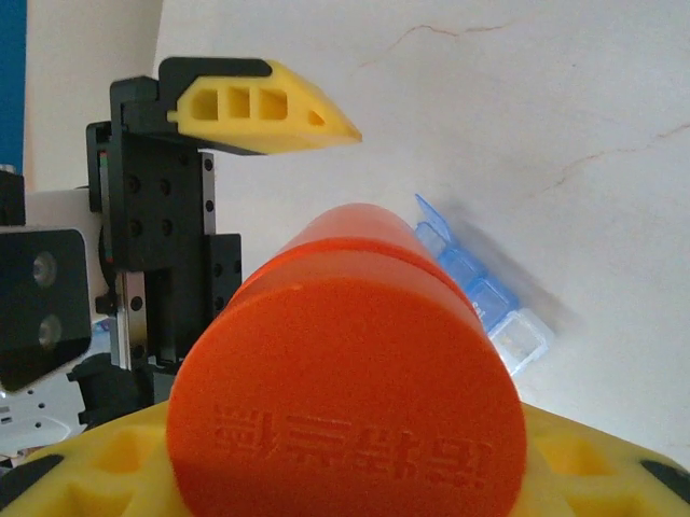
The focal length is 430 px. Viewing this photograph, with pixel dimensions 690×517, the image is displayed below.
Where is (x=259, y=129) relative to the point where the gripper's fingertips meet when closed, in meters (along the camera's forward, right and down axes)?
(0.048, -0.029, -0.077)

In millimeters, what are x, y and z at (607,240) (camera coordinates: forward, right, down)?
(242, 152, -10)

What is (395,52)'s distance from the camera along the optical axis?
32.4 cm

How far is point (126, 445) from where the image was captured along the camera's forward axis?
0.071 m

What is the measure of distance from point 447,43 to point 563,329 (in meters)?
0.208

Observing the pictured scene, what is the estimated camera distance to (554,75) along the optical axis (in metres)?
0.253

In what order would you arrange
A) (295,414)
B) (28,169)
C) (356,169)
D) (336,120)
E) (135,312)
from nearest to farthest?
1. (295,414)
2. (336,120)
3. (135,312)
4. (356,169)
5. (28,169)

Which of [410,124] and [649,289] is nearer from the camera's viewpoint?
[649,289]

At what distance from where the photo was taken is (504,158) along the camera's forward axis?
0.908 feet

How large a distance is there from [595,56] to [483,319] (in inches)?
6.54

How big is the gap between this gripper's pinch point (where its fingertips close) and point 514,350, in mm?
212

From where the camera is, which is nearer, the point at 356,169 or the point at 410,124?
the point at 410,124

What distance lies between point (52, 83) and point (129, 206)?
1.832 ft

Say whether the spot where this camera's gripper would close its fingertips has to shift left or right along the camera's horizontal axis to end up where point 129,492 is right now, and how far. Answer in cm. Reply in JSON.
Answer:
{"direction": "left", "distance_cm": 3.0}

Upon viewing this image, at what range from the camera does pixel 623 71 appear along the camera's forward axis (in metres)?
0.230

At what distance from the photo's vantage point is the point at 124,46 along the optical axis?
60.0cm

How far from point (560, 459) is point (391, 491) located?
3.4cm

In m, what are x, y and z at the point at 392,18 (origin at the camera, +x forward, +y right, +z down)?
(0.323, 0.038, -0.184)

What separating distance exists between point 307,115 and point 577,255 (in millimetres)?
195

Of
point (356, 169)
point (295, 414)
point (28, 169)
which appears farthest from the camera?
point (28, 169)

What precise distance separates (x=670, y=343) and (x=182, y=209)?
25.7cm

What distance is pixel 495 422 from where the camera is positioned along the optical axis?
5.5cm

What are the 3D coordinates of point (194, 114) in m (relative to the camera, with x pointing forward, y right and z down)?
(0.144, -0.051, -0.049)

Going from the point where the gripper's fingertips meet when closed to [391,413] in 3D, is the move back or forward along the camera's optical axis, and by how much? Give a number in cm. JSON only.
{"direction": "back", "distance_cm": 3.8}

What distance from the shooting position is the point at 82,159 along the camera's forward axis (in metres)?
0.633

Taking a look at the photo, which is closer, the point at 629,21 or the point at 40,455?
the point at 40,455

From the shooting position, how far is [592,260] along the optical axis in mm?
248
